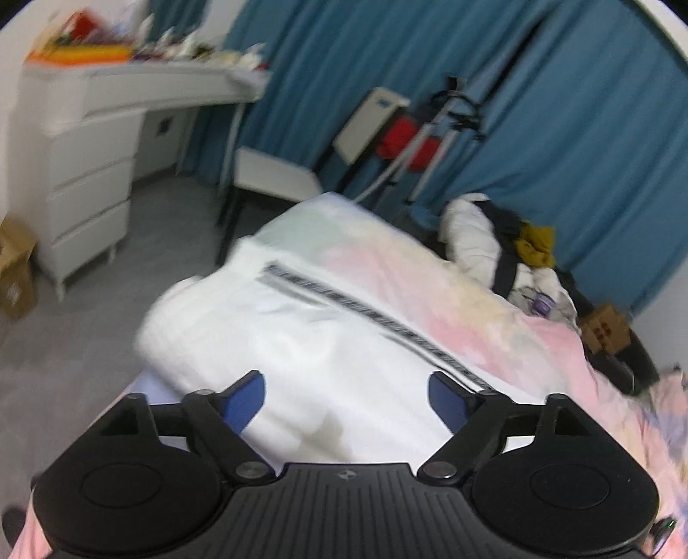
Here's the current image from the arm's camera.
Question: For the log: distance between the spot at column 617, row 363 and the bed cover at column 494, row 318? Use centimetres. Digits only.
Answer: 106

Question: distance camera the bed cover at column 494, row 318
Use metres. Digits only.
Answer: 0.68

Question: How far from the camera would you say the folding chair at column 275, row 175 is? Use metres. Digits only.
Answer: 1.31

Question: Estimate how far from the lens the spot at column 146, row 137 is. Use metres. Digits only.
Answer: 1.32

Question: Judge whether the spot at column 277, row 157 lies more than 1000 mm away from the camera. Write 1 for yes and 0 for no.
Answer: 1

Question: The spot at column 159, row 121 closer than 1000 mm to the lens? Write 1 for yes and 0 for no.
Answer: 0

